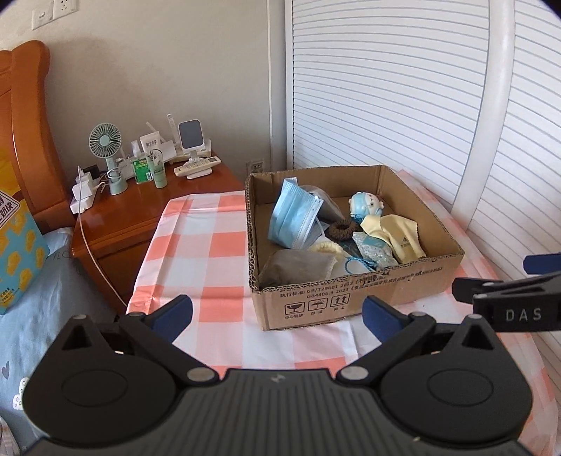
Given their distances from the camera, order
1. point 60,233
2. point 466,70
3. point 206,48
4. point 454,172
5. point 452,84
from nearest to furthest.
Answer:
point 466,70 < point 452,84 < point 454,172 < point 60,233 < point 206,48

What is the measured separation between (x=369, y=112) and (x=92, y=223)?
30.90 inches

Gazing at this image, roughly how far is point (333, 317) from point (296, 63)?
0.89m

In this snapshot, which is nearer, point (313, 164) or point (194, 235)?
point (194, 235)

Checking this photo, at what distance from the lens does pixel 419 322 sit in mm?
86

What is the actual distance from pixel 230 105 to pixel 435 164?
0.74 meters

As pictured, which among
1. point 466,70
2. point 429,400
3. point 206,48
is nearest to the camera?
point 429,400

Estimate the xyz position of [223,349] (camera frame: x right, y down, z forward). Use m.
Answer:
(-0.059, 0.127, 0.270)

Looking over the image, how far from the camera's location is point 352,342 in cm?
26.8

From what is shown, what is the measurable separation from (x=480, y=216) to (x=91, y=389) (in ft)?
1.86

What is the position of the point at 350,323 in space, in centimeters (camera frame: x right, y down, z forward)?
(8.7, 10.3, 28.6)

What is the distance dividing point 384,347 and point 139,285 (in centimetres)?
35.6

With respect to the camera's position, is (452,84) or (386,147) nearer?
(452,84)

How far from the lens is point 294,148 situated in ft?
3.38

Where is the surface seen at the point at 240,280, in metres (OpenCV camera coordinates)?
(-0.049, 0.059, 0.346)

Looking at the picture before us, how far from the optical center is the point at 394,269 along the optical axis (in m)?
0.24

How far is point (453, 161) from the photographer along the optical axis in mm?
444

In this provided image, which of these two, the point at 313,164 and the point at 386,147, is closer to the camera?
the point at 386,147

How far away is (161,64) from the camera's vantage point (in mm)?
674

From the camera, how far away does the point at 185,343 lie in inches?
10.71

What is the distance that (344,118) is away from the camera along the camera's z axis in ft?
2.32

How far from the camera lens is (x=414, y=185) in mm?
524

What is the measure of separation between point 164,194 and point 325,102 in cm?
56.8
